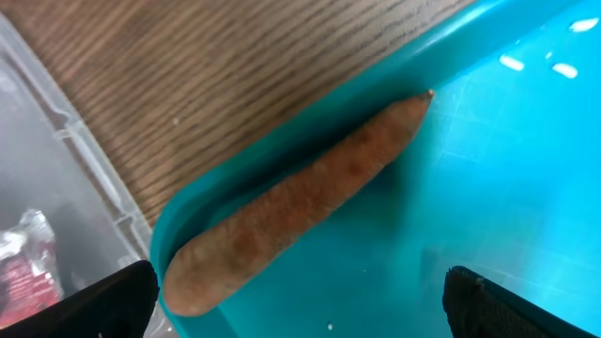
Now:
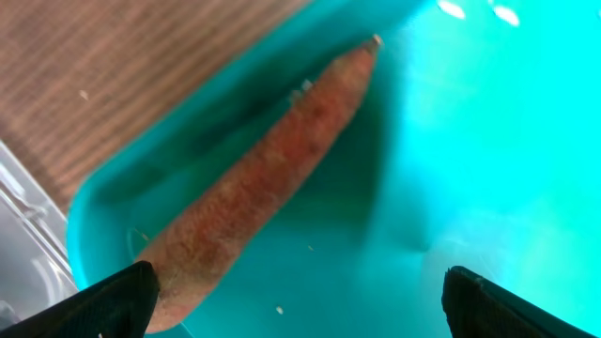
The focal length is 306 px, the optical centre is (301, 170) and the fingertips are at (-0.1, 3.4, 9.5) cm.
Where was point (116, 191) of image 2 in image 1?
[202, 202]
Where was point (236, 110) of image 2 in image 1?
[306, 142]
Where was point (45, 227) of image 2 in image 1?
[134, 231]
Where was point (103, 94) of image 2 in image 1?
[192, 121]
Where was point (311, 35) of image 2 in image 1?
[380, 84]
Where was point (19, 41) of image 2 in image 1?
[130, 76]
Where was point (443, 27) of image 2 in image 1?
[500, 78]
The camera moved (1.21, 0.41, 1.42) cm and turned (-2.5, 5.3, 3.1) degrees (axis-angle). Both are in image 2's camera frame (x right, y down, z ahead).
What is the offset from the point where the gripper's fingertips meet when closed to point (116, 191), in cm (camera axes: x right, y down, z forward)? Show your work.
Same point in image 1: (202, 202)
Lens distortion: small
Corrected for the turn = (202, 202) rotated by (2.5, -5.3, -3.1) degrees = (172, 196)
Disparity in x = 172 − 116 = 56 px
Pixels from centre = 172 − 301 = -129 px
Depth = (focal length × move right − pixels from centre × move ahead) / disparity = (306 × 1.21 − (-129) × 1.42) / 56 = (370.26 − (-183.18)) / 56 = 553.44 / 56 = 9.9 cm
Right of the camera = (x − centre x) × depth / focal length = (116 − 301) × 9.9 / 306 = -6.0 cm
Down from the camera = (y − centre y) × depth / focal length = (191 − 170) × 9.9 / 306 = 0.7 cm
From the fingertips = (right, down, depth) − fingertips = (-6.0, 0.7, 9.9) − (-0.1, 3.4, 9.5) = (-5.9, -2.7, 0.4) cm
Would closing now pinch that exact spot? no
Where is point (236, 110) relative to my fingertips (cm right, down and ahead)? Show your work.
Same point in image 1: (306, 142)
Lens distortion: small
Corrected for the turn = (306, 142) rotated by (2.5, -5.3, -3.1) degrees = (276, 129)
Disparity in x = 276 − 236 = 40 px
Pixels from centre = 276 − 301 = -25 px
Depth = (focal length × move right − pixels from centre × move ahead) / disparity = (306 × 1.21 − (-25) × 1.42) / 40 = (370.26 − (-35.5)) / 40 = 405.76 / 40 = 10.1 cm
Right of the camera = (x − centre x) × depth / focal length = (236 − 301) × 10.1 / 306 = -2.1 cm
Down from the camera = (y − centre y) × depth / focal length = (110 − 170) × 10.1 / 306 = -2.0 cm
From the fingertips = (right, down, depth) − fingertips = (-2.1, -2.0, 10.1) − (-0.1, 3.4, 9.5) = (-2.0, -5.4, 0.6) cm
Would closing now pinch that exact spot? no
